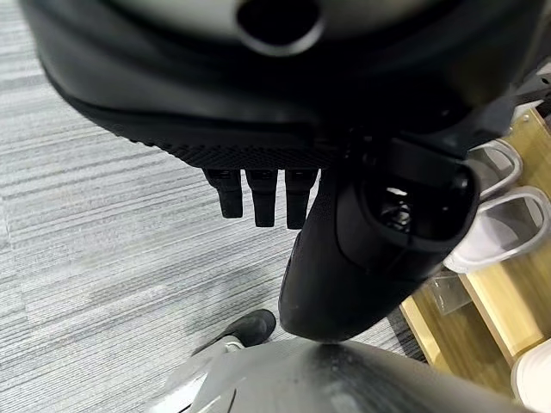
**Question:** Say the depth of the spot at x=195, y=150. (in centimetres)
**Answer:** 7.0 centimetres

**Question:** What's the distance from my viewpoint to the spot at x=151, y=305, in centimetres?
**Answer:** 51.0 centimetres

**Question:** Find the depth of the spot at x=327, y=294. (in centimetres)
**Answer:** 6.2 centimetres

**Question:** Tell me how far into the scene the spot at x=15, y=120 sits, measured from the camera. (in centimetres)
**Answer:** 53.9 centimetres

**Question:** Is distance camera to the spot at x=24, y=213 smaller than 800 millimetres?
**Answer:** Yes

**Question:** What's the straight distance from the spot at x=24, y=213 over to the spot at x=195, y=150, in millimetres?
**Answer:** 649 millimetres

